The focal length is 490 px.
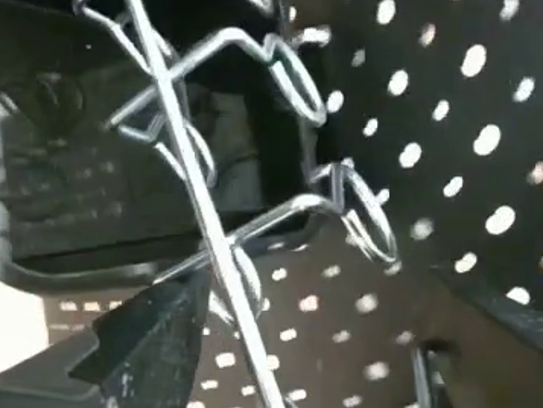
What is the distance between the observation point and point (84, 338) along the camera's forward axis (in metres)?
0.068

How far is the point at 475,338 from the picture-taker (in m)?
0.084

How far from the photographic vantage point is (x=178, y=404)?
3.35 inches

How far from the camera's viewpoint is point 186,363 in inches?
3.46

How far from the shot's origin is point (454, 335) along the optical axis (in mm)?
91

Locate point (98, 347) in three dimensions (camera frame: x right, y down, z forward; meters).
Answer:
(-0.023, 0.019, 0.065)

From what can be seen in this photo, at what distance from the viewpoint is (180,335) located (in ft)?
0.273

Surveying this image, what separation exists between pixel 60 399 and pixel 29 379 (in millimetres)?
13

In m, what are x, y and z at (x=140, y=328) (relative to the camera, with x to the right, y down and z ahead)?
(-0.019, 0.018, 0.071)

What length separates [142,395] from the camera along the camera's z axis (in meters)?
0.067

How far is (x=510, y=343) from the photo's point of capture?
7.4 cm
